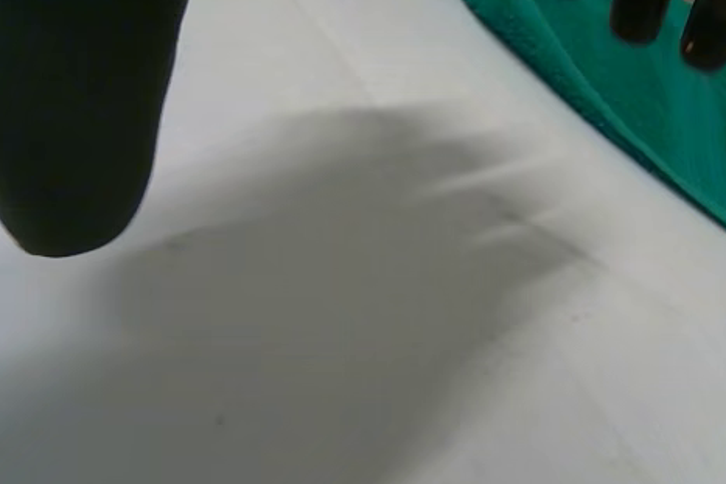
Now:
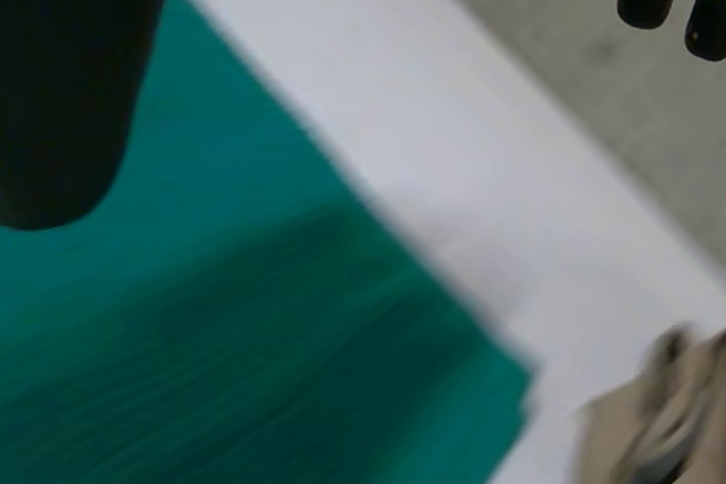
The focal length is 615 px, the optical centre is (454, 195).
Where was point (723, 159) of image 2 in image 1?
out of view
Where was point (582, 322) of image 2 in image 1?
out of view
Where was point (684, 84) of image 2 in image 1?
out of view
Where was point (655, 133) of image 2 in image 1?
out of view
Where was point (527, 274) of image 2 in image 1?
out of view
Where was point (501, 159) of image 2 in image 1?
out of view
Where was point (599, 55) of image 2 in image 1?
out of view
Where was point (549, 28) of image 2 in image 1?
out of view
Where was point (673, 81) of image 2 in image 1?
out of view
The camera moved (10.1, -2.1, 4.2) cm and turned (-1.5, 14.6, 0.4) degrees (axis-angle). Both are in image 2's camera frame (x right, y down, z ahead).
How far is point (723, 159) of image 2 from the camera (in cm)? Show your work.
Same point in image 1: out of view, so can't triangulate
Depth ~ 57.0 cm
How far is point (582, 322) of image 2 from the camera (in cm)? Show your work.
Same point in image 1: out of view, so can't triangulate
Depth ~ 41.6 cm
